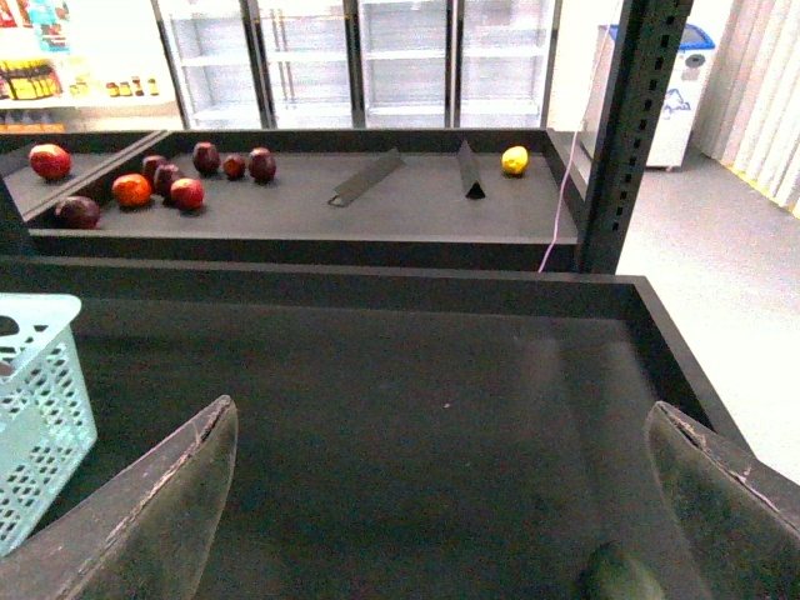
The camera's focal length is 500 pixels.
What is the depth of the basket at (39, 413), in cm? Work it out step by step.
Actual span ≈ 22.5 cm
Opposite edges: (48, 295), (48, 508)
Span in the image = 508 - 295 = 213 px
Depth = focal length × actual span / span in the image = 500 × 22.5 / 213 = 52.8 cm
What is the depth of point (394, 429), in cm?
62.3
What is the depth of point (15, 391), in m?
0.471
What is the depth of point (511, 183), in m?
1.287
